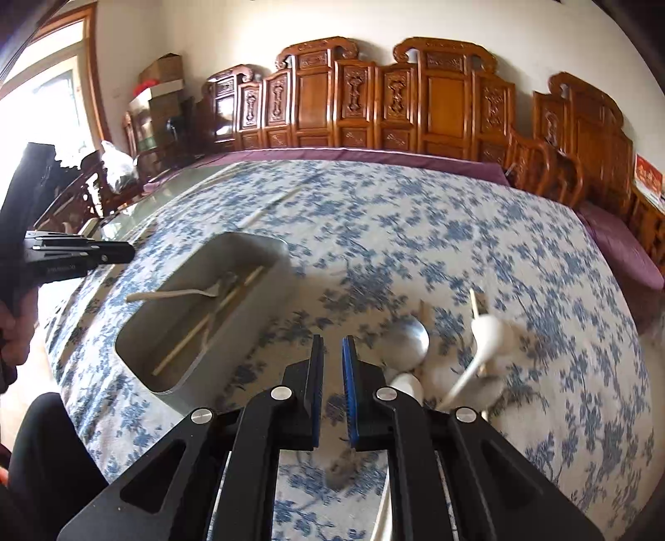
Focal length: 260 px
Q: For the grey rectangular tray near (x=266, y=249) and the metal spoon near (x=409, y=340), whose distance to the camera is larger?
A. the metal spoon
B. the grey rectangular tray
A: B.
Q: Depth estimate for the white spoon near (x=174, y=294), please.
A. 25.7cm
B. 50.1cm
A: A.
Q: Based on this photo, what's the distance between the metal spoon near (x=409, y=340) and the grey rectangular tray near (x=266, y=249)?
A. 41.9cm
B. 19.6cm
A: B.
